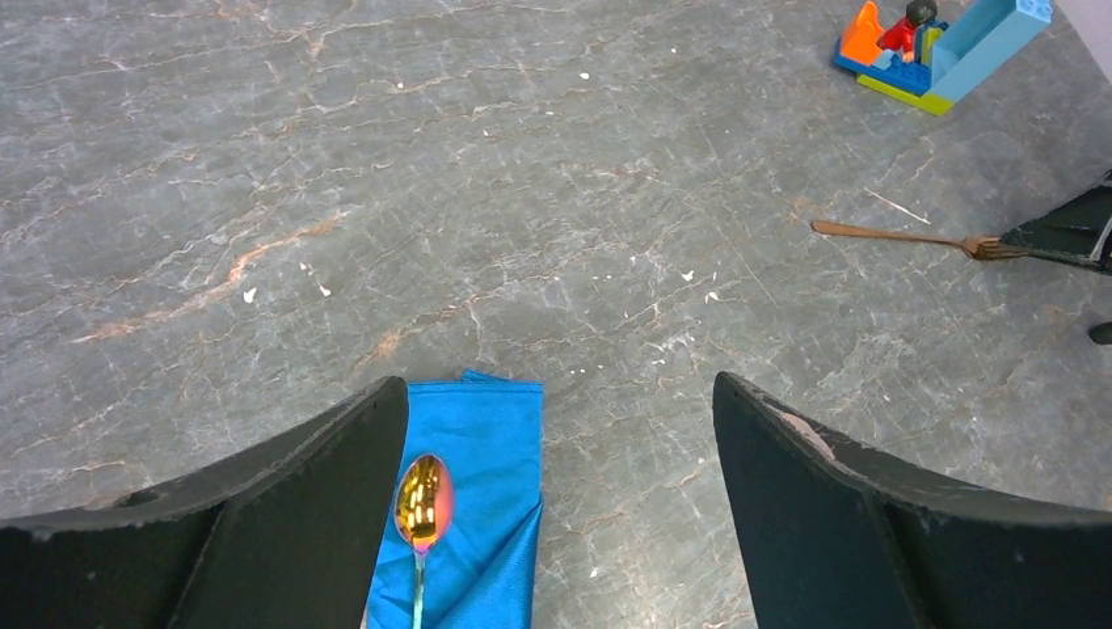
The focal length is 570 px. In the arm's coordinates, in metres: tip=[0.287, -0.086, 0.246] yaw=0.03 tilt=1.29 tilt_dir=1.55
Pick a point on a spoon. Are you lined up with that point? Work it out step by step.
Spoon: pixel (426, 498)
Spot straight below the gripper: (497, 484)
Gap right in the image ≈ -0.041 m
Gap up in the image ≈ -0.010 m
Image right, in the arm's axes = (cos(yaw), sin(yaw)) = (cos(0.03), sin(0.03)) = (1.000, 0.030)
Image up, in the arm's axes = (-sin(yaw), cos(yaw)) = (-0.030, 1.000)
Move = gap right × image right + gap up × image up = -0.041 × (1.000, 0.030) + (-0.010) × (-0.030, 1.000) = (-0.041, -0.011) m
Target = tip + move = (0.287, -0.086) + (-0.041, -0.011) = (0.246, -0.097) m
Length of the move = √((-0.041)² + (-0.011)²) = 0.042 m
Lined up (within 0.02 m)? 0.042 ≥ 0.02, so no
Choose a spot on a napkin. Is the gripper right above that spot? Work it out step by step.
Napkin: pixel (476, 413)
Spot straight below the gripper: (497, 484)
Gap right in the image ≈ -0.015 m
Gap up in the image ≈ 0.042 m
Image right, in the arm's axes = (cos(yaw), sin(yaw)) = (cos(0.03), sin(0.03)) = (1.000, 0.030)
Image up, in the arm's axes = (-sin(yaw), cos(yaw)) = (-0.030, 1.000)
Move = gap right × image right + gap up × image up = -0.015 × (1.000, 0.030) + 0.042 × (-0.030, 1.000) = (-0.016, 0.042) m
Target = tip + move = (0.287, -0.086) + (-0.016, 0.042) = (0.271, -0.044) m
Length of the move = √((-0.016)² + 0.042²) = 0.045 m
Lined up (within 0.02 m)? 0.045 ≥ 0.02, so no
